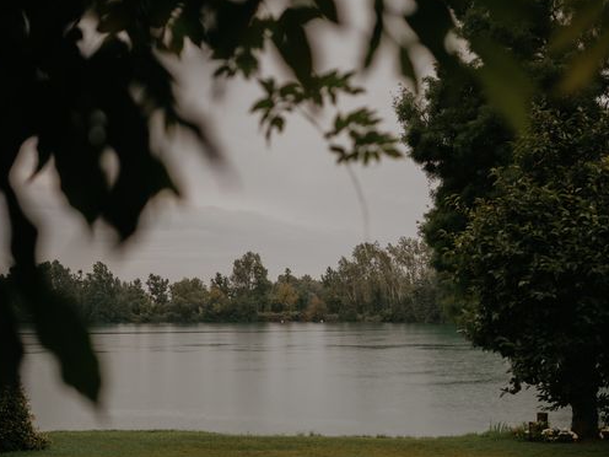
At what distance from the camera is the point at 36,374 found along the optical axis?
0.84 m

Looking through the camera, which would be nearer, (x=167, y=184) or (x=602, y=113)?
(x=167, y=184)

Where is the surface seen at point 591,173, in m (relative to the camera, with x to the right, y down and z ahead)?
(3.82, -0.73, 9.29)

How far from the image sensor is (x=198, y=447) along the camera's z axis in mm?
15772

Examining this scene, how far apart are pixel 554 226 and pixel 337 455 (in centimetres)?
763

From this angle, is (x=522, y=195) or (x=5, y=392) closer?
(x=5, y=392)

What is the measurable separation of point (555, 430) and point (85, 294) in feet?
53.7

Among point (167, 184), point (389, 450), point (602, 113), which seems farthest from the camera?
point (389, 450)

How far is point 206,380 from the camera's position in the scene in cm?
4115

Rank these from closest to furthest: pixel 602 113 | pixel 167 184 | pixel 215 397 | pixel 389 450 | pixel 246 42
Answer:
pixel 167 184 < pixel 246 42 < pixel 602 113 < pixel 389 450 < pixel 215 397

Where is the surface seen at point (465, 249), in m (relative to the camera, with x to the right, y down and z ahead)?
(2.19, 0.29, 9.54)

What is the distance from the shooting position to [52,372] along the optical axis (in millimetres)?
905

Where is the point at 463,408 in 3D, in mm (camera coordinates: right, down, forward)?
(6095, 6896, 26976)

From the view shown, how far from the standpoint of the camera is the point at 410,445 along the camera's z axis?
1568 cm

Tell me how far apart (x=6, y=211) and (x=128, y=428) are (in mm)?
25361

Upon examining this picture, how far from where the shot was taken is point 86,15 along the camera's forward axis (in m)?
1.45

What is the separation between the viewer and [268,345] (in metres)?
73.4

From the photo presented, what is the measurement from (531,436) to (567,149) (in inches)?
332

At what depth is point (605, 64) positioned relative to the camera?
149cm

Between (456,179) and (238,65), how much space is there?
49.4ft

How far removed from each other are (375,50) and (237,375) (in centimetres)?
4336

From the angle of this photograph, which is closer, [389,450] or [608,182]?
[608,182]

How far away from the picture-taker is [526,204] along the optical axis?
9189 mm
